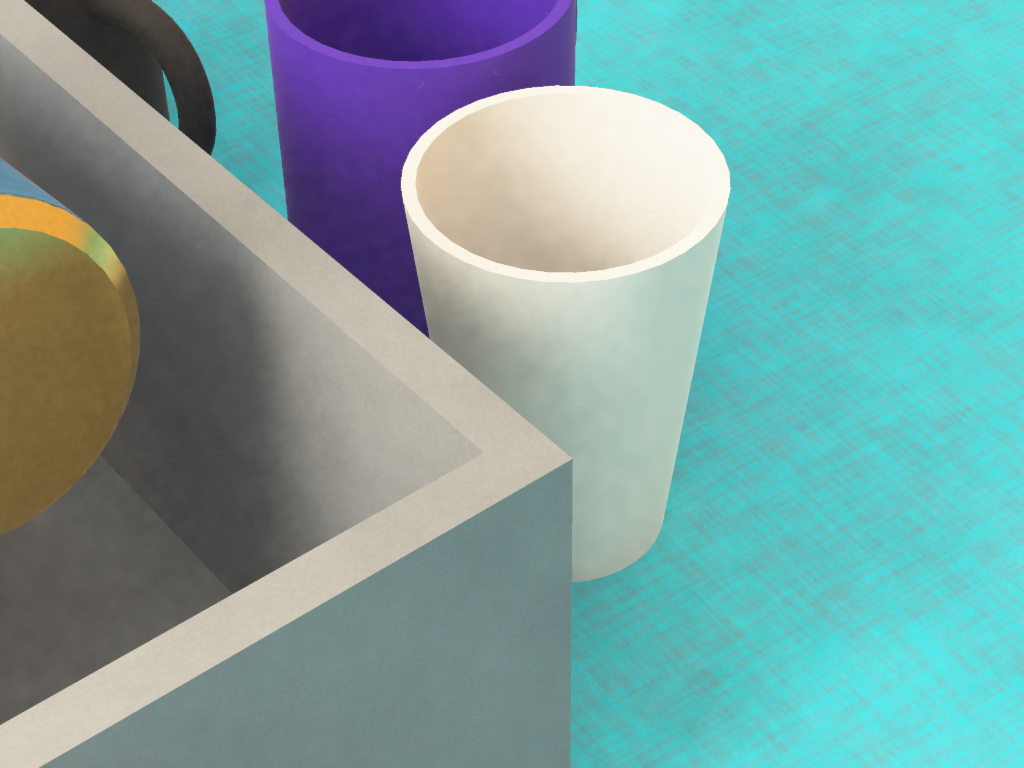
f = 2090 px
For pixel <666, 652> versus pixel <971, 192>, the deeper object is pixel <971, 192>.
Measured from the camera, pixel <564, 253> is 481 mm away.
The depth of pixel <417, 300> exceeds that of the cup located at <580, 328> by 81 mm.
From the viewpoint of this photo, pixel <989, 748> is 444 mm away.
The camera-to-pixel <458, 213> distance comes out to 461 mm.
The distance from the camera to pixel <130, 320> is 360 mm.
